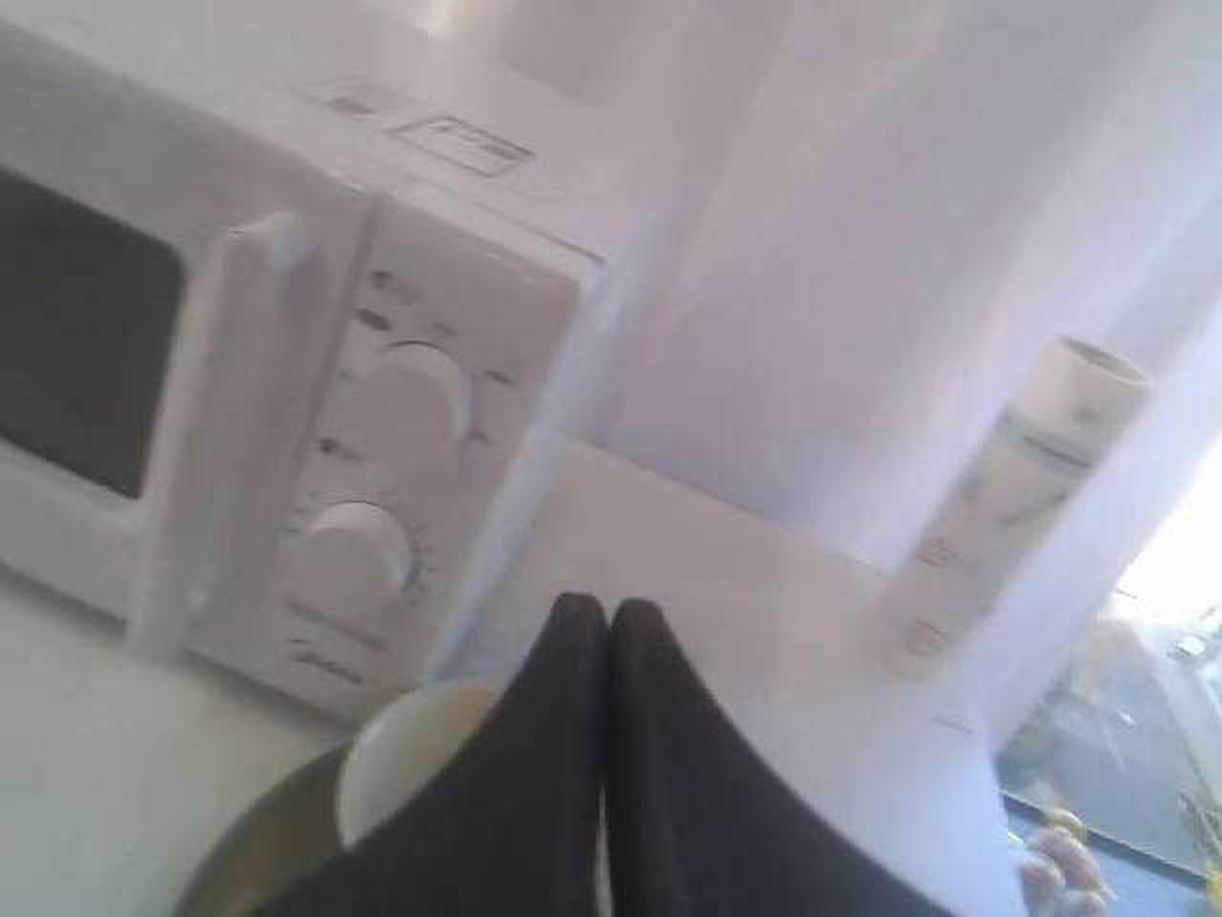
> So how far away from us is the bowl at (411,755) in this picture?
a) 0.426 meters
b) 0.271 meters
a)
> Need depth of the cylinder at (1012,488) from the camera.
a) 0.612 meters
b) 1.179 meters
a)
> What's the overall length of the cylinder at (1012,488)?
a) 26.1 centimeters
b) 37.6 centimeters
a)
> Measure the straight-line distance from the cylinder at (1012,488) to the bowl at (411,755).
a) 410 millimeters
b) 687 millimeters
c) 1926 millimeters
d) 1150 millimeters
a)
